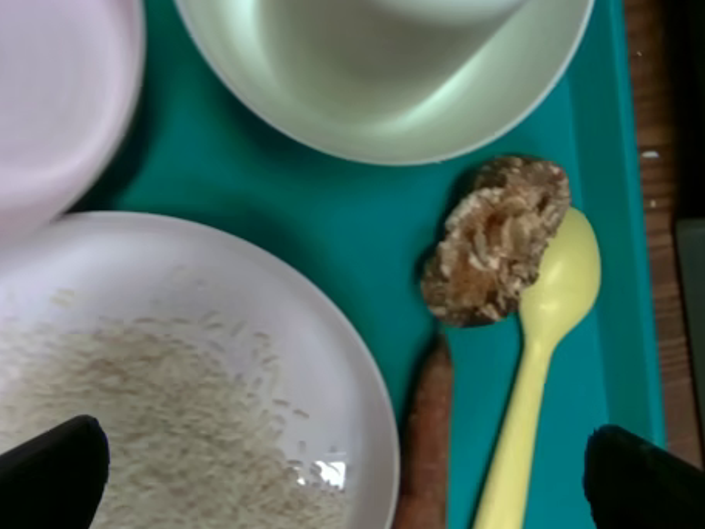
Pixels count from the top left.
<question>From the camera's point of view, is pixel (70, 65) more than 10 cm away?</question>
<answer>yes</answer>
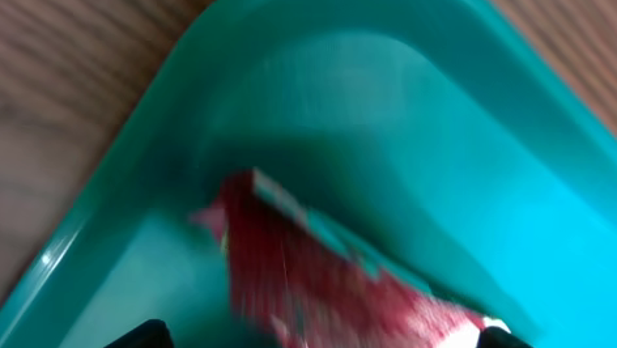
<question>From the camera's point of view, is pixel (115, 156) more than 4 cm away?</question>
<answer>yes</answer>
